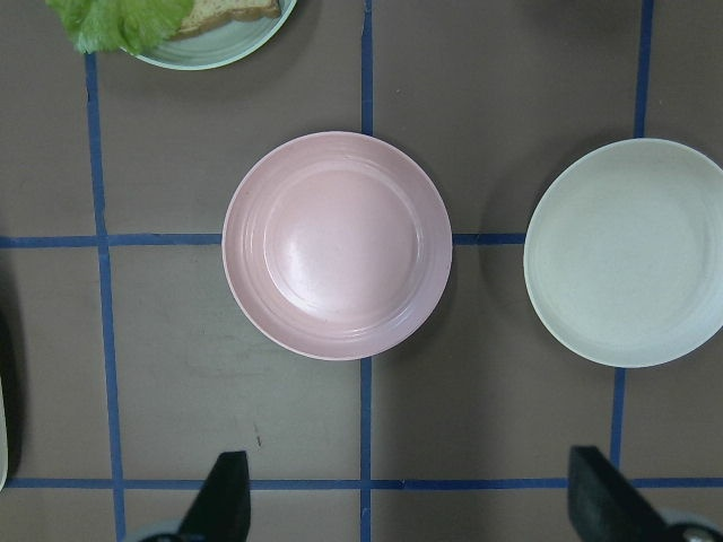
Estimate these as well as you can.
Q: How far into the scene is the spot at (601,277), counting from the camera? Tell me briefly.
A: That's 48.0 cm.
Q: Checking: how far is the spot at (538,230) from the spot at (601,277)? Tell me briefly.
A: Around 7.6 cm.
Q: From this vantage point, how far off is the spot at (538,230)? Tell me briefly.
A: The camera is 46.6 cm from the spot at (538,230).
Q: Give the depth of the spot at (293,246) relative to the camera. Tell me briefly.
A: I'd say 48.0 cm.
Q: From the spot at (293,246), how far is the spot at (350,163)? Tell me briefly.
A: About 9.2 cm apart.
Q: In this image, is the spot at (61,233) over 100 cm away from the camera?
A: no
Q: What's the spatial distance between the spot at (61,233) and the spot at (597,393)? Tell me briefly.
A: Just about 52.4 cm.
